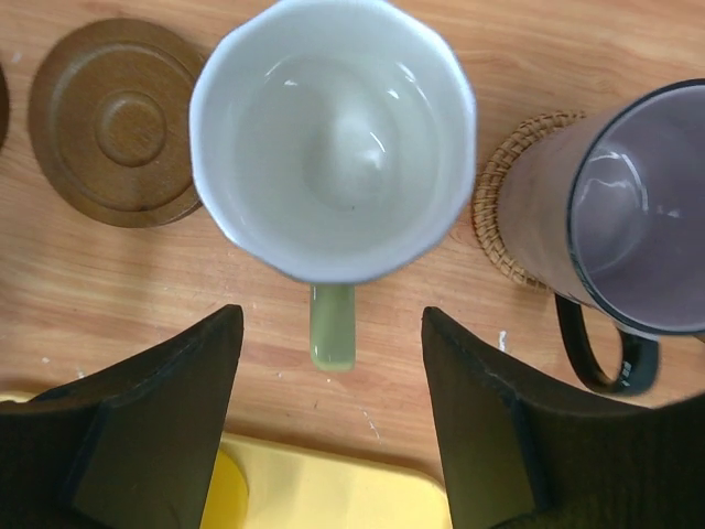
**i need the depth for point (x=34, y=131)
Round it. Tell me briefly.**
The estimated depth of point (x=34, y=131) from the camera is 23 cm.

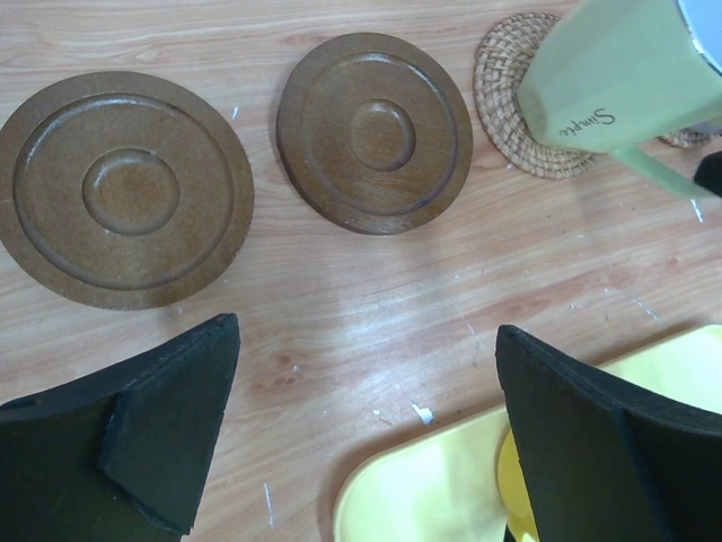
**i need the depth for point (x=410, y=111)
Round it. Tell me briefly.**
The estimated depth of point (x=410, y=111) from the camera is 24 cm.

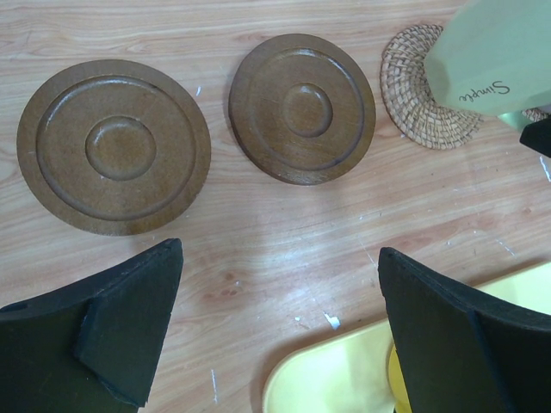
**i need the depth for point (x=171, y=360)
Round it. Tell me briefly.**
The estimated depth of point (x=171, y=360) from the camera is 22 cm.

